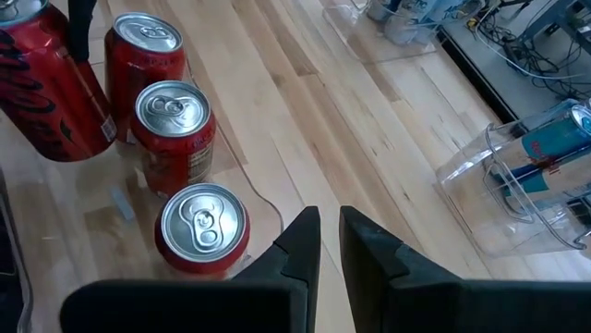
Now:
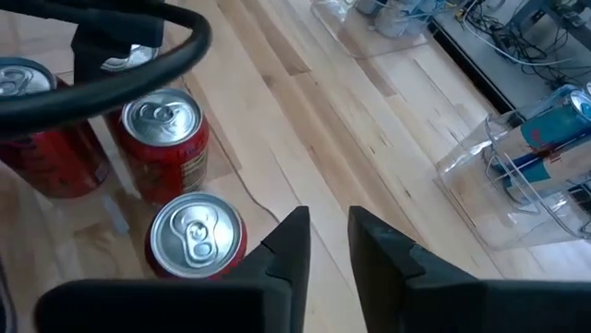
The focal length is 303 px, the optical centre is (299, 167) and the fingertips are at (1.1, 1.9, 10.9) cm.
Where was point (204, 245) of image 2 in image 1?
[210, 233]
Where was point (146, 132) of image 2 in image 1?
[157, 123]
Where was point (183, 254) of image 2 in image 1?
[191, 240]
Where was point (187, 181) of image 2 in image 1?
[193, 172]
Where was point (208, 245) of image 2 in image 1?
[214, 233]
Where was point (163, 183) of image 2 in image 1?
[170, 173]
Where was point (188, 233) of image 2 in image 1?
[196, 221]
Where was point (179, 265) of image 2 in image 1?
[187, 250]
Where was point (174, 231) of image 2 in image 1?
[183, 219]
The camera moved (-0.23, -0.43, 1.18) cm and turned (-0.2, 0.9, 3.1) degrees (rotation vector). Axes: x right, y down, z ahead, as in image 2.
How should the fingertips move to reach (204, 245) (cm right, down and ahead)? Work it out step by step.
Match in image 1: (210, 233)
Lens distortion: small
Corrected for the turn = (210, 233) rotated by (0.2, -0.9, -3.1) degrees = (209, 237)
Shift in y = 237 − 245 = -8 px, too small to triangulate
Depth by eye ≈ 18.3 cm
Right of the camera = (x − centre x) × depth / focal length = (204 − 299) × 18.3 / 303 = -5.7 cm
Down from the camera = (y − centre y) × depth / focal length = (245 − 167) × 18.3 / 303 = 4.7 cm
From the fingertips = (right, down, depth) − fingertips = (-5.7, 4.7, 18.3) − (1.1, 1.9, 10.9) = (-6.8, 2.8, 7.4) cm
Would closing now pinch that exact spot? no
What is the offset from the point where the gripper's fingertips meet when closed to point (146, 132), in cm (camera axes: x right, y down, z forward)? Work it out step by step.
Match in image 1: (157, 123)
Lens distortion: small
Corrected for the turn = (157, 123) rotated by (0.2, -0.9, -3.1) degrees = (149, 130)
Shift in x = 149 − 146 = 3 px, too small to triangulate
Depth by eye ≈ 20.7 cm
Right of the camera = (x − centre x) × depth / focal length = (146 − 299) × 20.7 / 303 = -10.5 cm
Down from the camera = (y − centre y) × depth / focal length = (132 − 167) × 20.7 / 303 = -2.4 cm
From the fingertips = (right, down, depth) − fingertips = (-10.5, -2.4, 20.7) − (1.1, 1.9, 10.9) = (-11.6, -4.3, 9.8) cm
Would closing now pinch that exact spot? no
